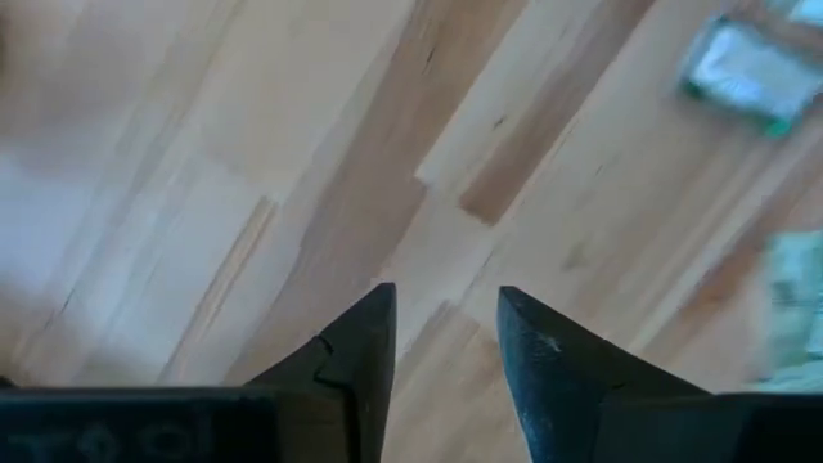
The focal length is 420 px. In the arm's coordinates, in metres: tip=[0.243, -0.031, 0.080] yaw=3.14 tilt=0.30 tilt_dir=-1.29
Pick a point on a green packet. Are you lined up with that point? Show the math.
Green packet: at (747, 72)
Where the gripper would land: (453, 264)
Gap right in the image ≈ 0.122 m
Gap up in the image ≈ 0.081 m
Image right, in the arm's axes = (cos(yaw), sin(yaw)) = (cos(3.14), sin(3.14)) = (-1.000, 0.002)
Image up, in the arm's axes = (-sin(yaw), cos(yaw)) = (-0.002, -1.000)
Move = gap right * image right + gap up * image up = 0.122 * (-1.000, 0.002) + 0.081 * (-0.002, -1.000) = (-0.122, -0.081) m
Goal = tip + move = (0.243, -0.031) + (-0.122, -0.081) = (0.121, -0.112) m
Distance to move = sqrt((-0.122)^2 + (-0.081)^2) = 0.146 m
Lined up (within 0.02 m)? 0.146 >= 0.02, so no
